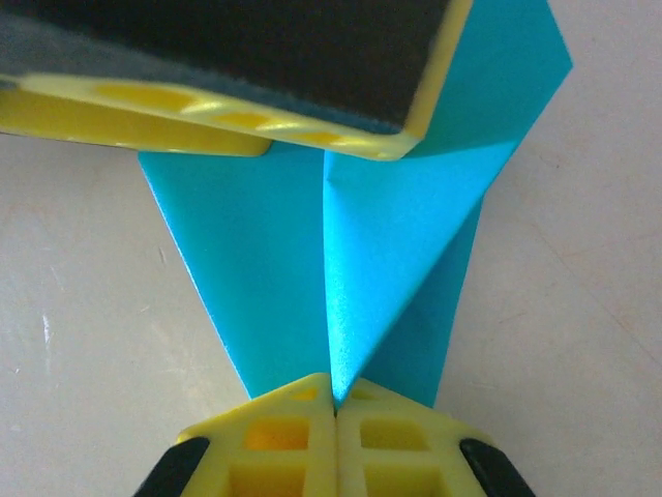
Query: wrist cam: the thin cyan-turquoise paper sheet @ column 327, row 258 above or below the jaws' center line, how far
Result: 31 mm up
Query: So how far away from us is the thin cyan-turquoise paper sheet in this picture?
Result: 87 mm
